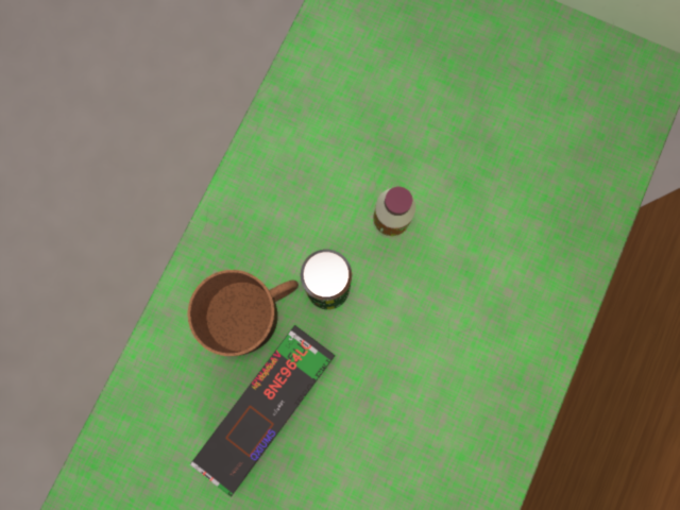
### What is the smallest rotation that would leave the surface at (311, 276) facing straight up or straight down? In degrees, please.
0°

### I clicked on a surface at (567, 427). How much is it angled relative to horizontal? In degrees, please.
90°

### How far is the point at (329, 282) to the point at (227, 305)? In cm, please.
18 cm

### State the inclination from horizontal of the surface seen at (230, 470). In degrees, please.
0°

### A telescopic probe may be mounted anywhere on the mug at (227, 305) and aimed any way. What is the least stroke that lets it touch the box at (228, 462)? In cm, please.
2 cm

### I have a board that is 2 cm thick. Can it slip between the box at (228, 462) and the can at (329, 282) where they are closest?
yes

